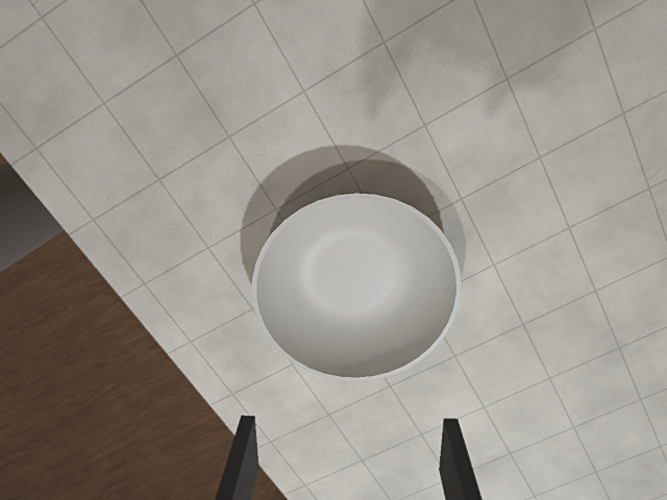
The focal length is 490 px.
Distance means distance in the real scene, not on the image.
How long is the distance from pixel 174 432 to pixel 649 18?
3.909ft

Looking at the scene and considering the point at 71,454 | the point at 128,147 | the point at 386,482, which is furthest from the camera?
the point at 71,454

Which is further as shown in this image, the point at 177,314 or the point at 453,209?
the point at 177,314

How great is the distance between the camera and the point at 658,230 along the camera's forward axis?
33.3 cm

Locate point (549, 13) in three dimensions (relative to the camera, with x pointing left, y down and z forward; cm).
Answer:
(-12.5, -13.8, 28.3)

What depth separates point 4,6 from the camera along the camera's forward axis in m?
0.280

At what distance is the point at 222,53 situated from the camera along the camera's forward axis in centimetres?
29.0

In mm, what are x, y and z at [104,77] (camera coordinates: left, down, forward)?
(138, -104, 295)

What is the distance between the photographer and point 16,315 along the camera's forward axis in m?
1.044

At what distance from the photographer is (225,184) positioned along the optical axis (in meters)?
0.320

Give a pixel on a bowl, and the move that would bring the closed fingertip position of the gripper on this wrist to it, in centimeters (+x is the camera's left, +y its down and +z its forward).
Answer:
[356, 286], offset (-1.2, -3.3, 19.2)

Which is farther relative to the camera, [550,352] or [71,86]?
[550,352]

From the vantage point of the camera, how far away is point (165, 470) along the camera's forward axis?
120.8 cm

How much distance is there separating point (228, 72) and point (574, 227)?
0.248 m

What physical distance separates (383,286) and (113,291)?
2.772 ft

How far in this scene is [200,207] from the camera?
1.068 feet

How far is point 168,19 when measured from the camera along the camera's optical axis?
0.283 meters

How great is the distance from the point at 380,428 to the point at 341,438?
3.3cm
